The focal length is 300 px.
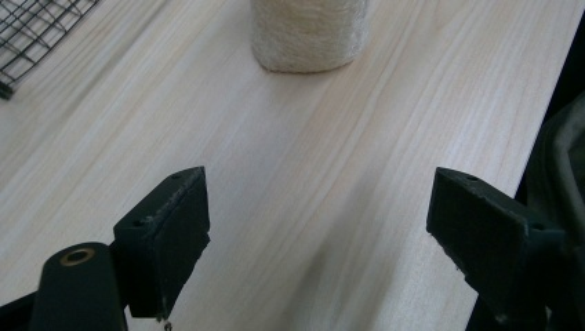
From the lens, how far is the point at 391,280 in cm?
13.4

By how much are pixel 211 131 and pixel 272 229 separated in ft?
0.20

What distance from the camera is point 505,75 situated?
0.16 metres

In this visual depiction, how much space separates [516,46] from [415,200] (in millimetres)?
109

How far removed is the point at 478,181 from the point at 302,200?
3.06 inches

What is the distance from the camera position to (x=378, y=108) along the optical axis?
6.20 inches

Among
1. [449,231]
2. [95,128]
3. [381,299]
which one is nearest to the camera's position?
[449,231]

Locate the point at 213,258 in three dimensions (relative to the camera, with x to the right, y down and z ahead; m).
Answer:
(-0.037, 0.043, 0.138)

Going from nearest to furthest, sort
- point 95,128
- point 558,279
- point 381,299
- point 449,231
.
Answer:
1. point 558,279
2. point 449,231
3. point 381,299
4. point 95,128

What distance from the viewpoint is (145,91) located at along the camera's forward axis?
0.16 meters

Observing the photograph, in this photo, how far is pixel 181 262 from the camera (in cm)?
7.7

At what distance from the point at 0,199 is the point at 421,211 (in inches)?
8.15

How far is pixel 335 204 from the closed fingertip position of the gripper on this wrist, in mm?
34

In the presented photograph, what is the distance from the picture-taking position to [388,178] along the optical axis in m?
0.15

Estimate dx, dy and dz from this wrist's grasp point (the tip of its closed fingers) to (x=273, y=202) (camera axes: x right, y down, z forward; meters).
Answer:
(-0.019, 0.010, 0.031)

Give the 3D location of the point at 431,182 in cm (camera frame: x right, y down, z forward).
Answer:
(6.8, 0.8, 14.6)

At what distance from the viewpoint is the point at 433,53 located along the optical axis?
166 millimetres

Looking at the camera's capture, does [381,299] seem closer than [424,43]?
Yes

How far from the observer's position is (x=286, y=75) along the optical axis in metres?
0.16

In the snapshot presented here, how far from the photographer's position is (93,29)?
0.18 metres

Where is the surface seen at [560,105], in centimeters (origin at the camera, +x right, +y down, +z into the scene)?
(23.1, -5.2, 25.6)

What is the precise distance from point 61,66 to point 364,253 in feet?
0.64

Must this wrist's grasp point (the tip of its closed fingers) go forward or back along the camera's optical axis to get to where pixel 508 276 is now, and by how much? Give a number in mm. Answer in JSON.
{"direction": "back", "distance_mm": 47}

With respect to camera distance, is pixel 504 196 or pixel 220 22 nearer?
pixel 504 196

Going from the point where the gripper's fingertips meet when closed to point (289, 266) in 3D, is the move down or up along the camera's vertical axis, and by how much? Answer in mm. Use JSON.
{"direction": "down", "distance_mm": 39}
